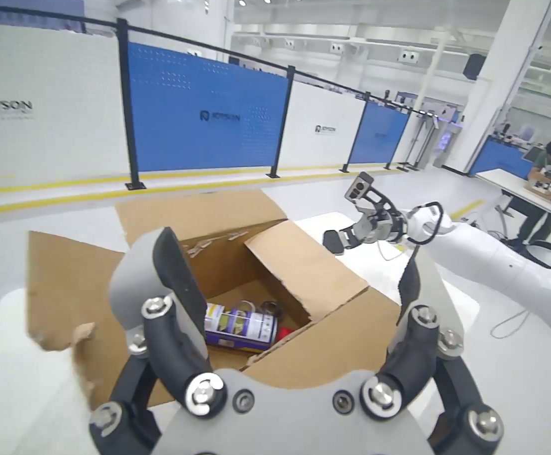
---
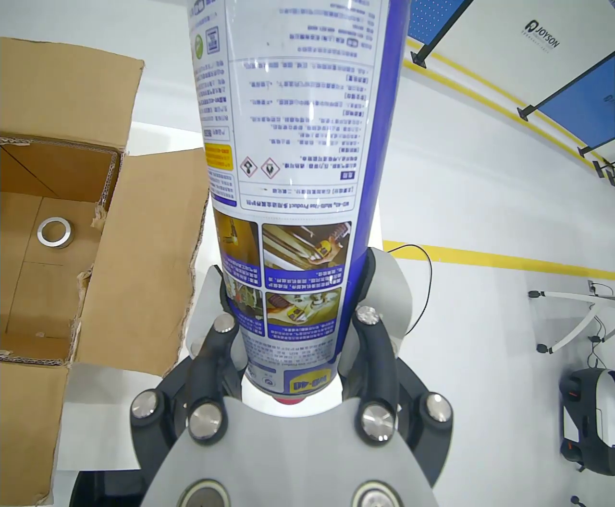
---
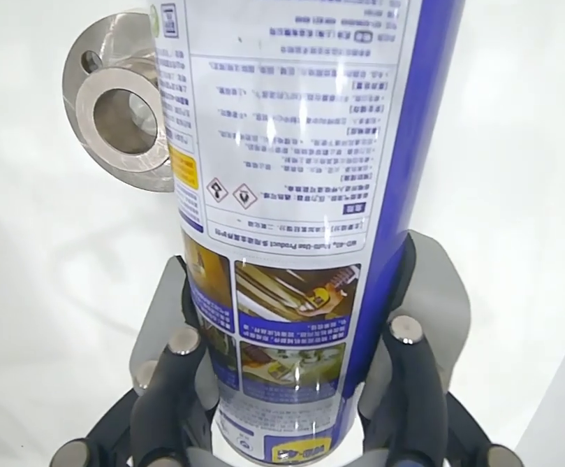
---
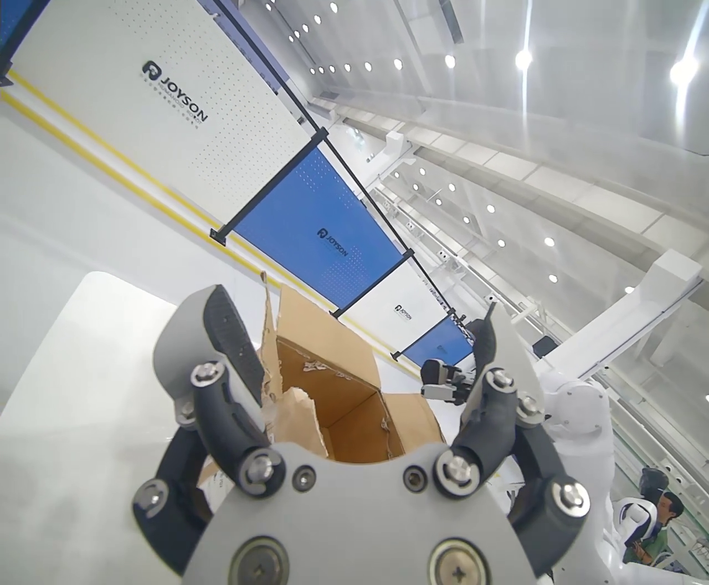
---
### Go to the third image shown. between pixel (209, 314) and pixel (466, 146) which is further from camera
That's pixel (466, 146).

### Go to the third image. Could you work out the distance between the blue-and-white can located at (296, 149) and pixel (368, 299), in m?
About 0.04 m apart.

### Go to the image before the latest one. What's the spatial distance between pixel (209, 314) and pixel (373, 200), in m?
They're about 0.05 m apart.

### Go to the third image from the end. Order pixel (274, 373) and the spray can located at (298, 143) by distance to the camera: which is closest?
The spray can located at (298, 143), it seems.

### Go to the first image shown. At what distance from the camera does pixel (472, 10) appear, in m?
4.67 m.

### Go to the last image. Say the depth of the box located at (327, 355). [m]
0.49 m.

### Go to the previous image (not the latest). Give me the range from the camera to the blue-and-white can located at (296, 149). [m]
Somewhere near 0.06 m.

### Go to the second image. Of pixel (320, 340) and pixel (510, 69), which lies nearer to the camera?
It looks like pixel (320, 340) is nearer.

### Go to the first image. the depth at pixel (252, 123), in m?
It's 2.41 m away.

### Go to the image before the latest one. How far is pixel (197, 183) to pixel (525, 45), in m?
It's about 0.11 m.

